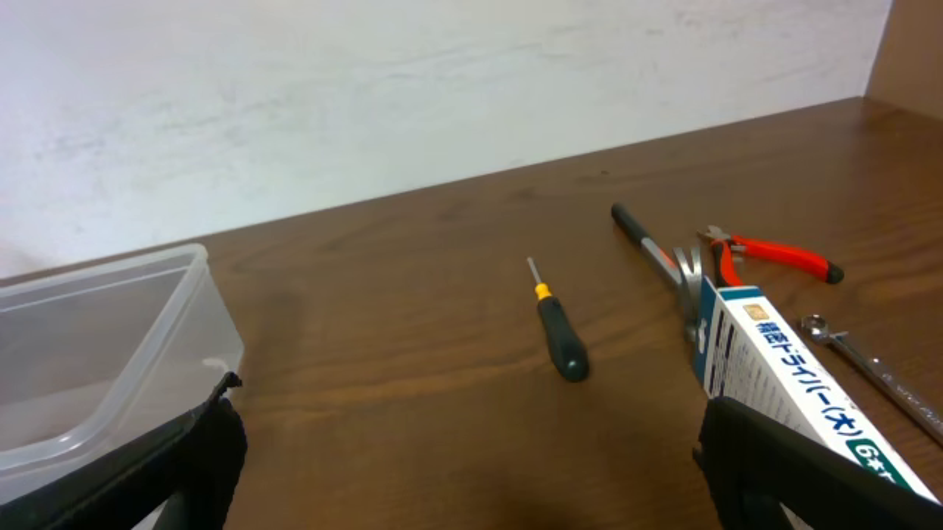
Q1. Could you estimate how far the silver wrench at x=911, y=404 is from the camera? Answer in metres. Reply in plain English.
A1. I'd estimate 0.25 meters.

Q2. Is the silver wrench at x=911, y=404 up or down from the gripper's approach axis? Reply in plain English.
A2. The gripper should go down.

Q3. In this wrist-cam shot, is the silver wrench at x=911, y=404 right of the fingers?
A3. yes

